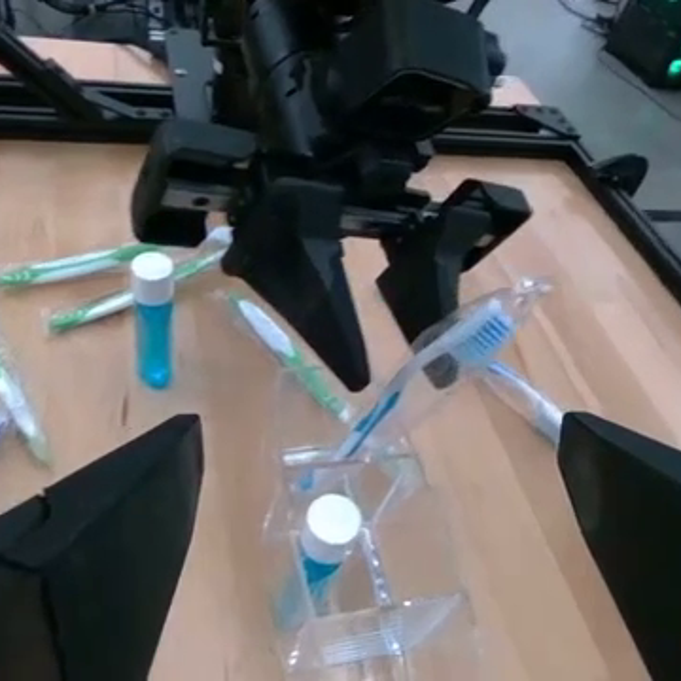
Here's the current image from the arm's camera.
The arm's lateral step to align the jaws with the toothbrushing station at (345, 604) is 0.4 centimeters to the left.
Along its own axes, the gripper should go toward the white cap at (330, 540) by 1.2 centimeters to the left and 10.7 centimeters down.
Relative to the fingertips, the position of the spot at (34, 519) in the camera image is lower.
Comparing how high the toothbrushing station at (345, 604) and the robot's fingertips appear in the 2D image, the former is lower.
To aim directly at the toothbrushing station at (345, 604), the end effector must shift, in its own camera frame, down.
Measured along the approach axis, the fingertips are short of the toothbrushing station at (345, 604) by 15.8 centimeters.
